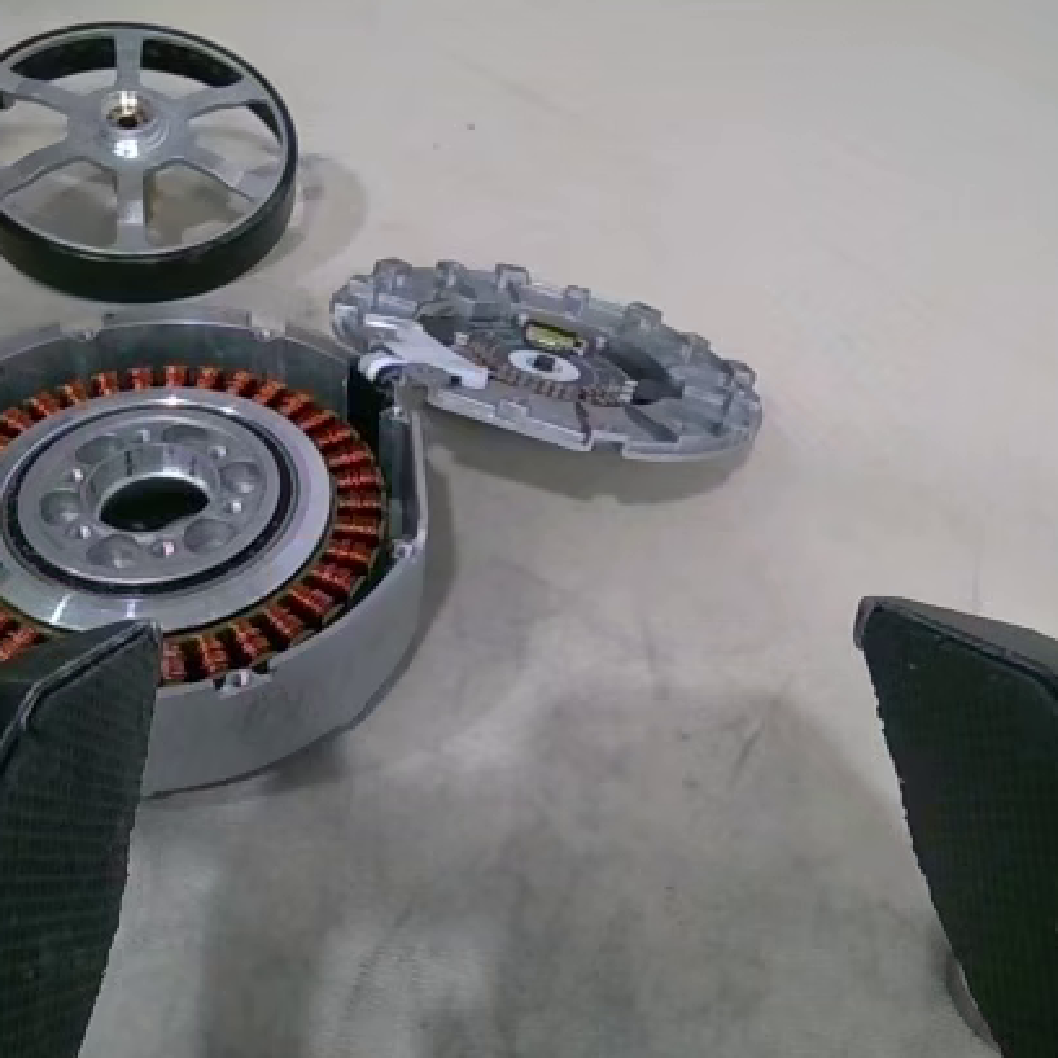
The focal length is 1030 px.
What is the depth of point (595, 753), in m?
0.162
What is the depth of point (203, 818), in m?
0.150
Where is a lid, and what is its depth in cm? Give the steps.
Position in the image: (564, 366)
Opposite edges: (336, 296), (759, 422)
Span in the image = sqrt((759 - 336)**2 + (422 - 296)**2) = 441 px
Actual span ~ 8.7 cm
Distance = focal length * actual span / span in the image = 1030 * 8.7 / 441 = 20.3 cm
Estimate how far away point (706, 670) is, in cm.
17.4
